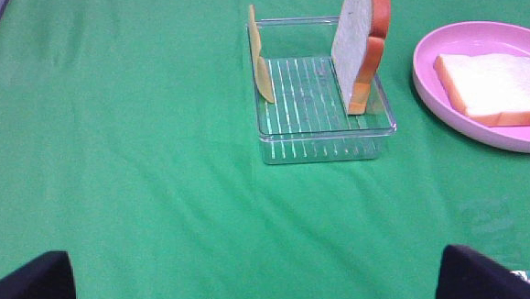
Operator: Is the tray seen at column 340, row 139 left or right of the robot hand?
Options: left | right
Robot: right
